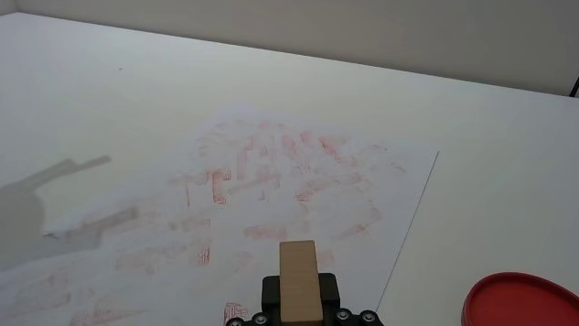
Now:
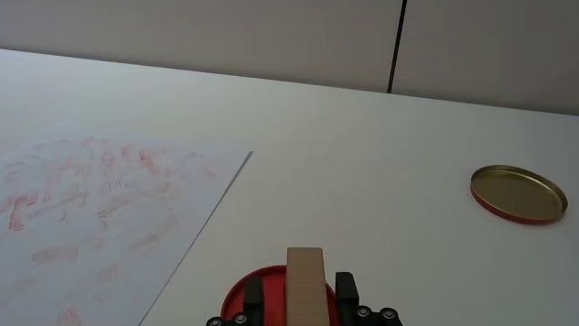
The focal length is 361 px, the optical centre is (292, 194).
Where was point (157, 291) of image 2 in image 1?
[381, 286]
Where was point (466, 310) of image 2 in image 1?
out of view
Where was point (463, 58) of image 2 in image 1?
out of view
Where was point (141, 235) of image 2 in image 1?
[346, 224]
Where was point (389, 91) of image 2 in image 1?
[572, 94]
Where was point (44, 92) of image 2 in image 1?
[210, 74]
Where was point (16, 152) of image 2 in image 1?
[200, 128]
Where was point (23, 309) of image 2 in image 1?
[248, 283]
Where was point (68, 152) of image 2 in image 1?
[249, 132]
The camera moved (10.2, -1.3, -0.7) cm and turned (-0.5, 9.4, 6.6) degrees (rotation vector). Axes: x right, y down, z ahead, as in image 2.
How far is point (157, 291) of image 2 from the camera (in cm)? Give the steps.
In image 1: (381, 286)
Lens distortion: small
Corrected for the turn = (381, 286) rotated by (0.5, -9.4, -6.6) degrees = (329, 273)
Shift in x = 329 - 157 = 172 px
Pixels from centre = 329 - 292 = 37 px
Depth = (focal length × move right - pixels from centre × move ahead) / shift = (361 × 10.2 - 37 × (-0.7)) / 172 = (3682.2 - (-25.9)) / 172 = 3708.1 / 172 = 21.6 cm
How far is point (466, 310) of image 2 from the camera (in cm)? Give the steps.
In image 1: out of view, so can't triangulate
Estimated depth ≈ 20.5 cm
